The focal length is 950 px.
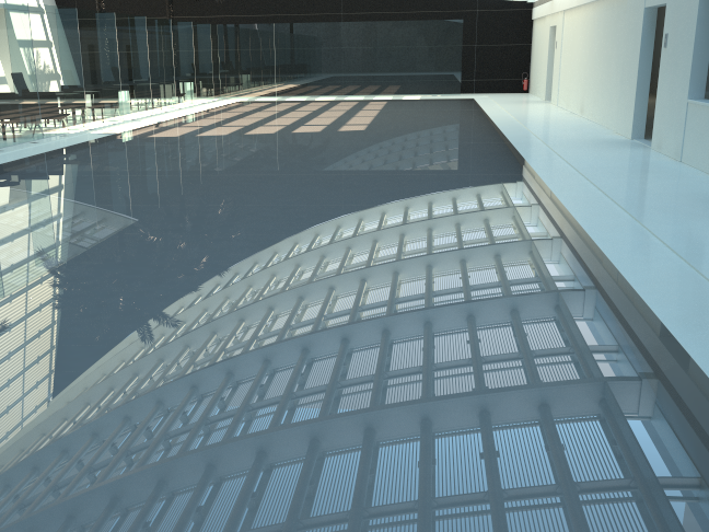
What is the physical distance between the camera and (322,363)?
17.8 feet

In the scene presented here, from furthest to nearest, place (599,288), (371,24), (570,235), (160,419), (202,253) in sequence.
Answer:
1. (371,24)
2. (570,235)
3. (202,253)
4. (599,288)
5. (160,419)

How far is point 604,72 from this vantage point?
2214 cm

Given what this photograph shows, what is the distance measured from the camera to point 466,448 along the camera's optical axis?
166 inches

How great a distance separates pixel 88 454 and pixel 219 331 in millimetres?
2041

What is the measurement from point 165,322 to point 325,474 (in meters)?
2.70

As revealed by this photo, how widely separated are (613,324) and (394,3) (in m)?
33.9

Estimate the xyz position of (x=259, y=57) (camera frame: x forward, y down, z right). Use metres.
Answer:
(38.00, -7.82, -3.64)

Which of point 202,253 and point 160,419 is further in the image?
point 202,253

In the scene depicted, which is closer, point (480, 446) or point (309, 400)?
point (480, 446)

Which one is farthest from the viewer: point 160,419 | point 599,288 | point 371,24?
point 371,24

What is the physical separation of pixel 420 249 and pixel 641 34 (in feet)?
36.9

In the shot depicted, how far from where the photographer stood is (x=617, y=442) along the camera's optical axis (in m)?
4.28

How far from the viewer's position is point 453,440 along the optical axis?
431 centimetres

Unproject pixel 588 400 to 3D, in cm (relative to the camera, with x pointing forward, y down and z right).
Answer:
(483, 68, 118)

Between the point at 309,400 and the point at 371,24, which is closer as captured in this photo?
the point at 309,400

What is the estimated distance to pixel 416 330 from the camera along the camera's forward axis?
6.12 meters

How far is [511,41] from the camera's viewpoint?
38493mm

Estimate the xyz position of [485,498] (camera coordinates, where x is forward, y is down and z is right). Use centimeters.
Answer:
(371, 92, 52)

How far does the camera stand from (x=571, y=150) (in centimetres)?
1677

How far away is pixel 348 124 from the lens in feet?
79.5

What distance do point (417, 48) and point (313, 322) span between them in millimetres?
32415

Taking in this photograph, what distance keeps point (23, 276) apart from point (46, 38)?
14627mm
